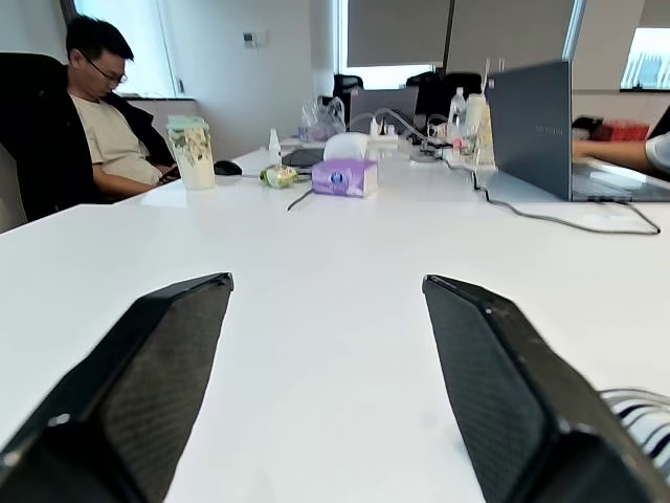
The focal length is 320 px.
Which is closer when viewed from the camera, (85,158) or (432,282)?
(432,282)

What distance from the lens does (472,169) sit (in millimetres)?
824

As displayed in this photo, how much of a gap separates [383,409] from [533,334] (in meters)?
0.170

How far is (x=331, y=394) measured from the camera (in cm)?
22.0

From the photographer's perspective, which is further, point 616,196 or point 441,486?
point 616,196

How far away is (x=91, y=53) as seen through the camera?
1.007 metres

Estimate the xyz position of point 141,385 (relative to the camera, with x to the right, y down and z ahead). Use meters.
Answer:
(-0.035, 0.021, 0.057)

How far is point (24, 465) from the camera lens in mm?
41

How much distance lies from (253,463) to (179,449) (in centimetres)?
13.1

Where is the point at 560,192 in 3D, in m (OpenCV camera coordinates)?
(0.407, -0.140, 0.579)

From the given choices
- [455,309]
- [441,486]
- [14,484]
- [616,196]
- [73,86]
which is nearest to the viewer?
[14,484]

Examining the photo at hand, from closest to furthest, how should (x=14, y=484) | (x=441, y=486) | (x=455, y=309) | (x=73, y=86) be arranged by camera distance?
(x=14, y=484) → (x=455, y=309) → (x=441, y=486) → (x=73, y=86)

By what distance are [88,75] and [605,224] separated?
146.2cm

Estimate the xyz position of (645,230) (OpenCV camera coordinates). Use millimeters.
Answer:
(438, -55, 447)

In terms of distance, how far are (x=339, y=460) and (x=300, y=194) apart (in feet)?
1.851

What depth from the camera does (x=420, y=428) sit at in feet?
0.652

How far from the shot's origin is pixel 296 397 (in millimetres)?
218

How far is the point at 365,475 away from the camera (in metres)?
0.175

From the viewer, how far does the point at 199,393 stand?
0.079m

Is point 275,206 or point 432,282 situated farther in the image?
point 275,206

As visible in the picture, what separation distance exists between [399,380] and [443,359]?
0.506ft

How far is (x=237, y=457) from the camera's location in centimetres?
18.3

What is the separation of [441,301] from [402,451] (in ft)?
0.459
